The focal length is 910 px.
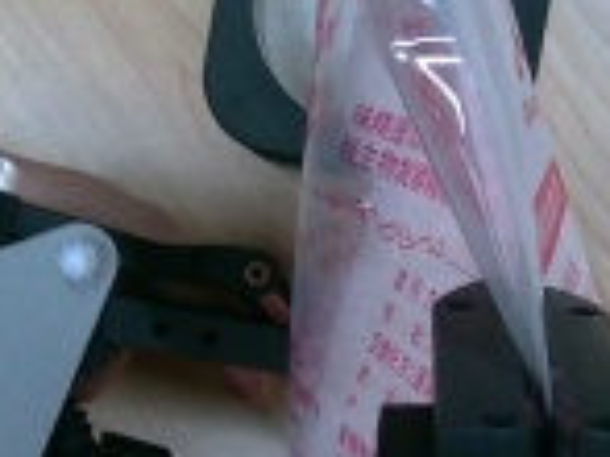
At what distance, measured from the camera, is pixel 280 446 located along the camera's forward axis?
0.283m

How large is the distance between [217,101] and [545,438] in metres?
0.141

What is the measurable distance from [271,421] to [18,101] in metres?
0.128

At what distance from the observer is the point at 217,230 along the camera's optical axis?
29.1 cm

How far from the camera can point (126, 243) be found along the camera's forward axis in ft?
0.617

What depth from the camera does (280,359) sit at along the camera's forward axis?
0.658ft

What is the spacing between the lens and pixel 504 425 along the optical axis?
0.079m

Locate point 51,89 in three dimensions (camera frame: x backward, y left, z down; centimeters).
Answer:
(-30.2, 7.7, -4.2)

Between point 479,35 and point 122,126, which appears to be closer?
point 479,35

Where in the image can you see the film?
(433, 35)

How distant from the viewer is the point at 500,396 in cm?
8.4

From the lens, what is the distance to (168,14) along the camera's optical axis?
0.298 m

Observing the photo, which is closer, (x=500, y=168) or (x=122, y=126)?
(x=500, y=168)

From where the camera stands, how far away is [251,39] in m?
0.208

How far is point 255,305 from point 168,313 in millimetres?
21

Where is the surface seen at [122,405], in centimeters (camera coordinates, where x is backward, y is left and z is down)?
(-29.2, 5.7, 5.6)

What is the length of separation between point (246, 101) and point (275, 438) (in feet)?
0.398
